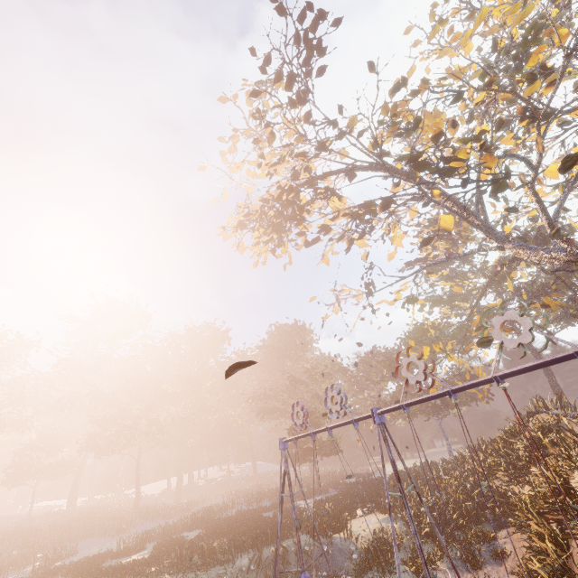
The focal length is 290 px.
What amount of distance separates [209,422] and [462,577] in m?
75.9

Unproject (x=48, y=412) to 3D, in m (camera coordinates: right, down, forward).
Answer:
(-43.44, 22.25, 52.16)

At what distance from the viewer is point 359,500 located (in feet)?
75.3

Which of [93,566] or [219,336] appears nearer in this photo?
[93,566]

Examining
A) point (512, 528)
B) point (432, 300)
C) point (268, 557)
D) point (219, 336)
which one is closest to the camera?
point (512, 528)

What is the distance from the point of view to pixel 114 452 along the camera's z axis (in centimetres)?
5019

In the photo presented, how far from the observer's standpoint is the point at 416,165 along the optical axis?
12.7 meters

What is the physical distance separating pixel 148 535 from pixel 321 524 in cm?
2362

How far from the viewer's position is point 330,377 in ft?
166

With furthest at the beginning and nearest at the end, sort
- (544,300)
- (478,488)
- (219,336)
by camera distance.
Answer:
(219,336) → (544,300) → (478,488)

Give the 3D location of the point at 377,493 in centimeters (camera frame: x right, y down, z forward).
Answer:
(752, 1747, 2469)

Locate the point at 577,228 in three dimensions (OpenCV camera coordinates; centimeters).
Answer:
(2181, -461, 2184)

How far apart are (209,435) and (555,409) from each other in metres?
78.9

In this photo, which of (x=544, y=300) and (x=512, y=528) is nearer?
(x=512, y=528)

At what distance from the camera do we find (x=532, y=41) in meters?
14.8

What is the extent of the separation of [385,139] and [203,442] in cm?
8526

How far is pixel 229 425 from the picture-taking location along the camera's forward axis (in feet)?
245

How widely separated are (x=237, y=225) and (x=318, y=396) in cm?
3329

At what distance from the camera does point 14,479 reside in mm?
46375

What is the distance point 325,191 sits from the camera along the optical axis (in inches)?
770

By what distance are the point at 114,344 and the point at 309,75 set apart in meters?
65.4

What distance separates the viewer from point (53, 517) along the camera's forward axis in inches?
1796
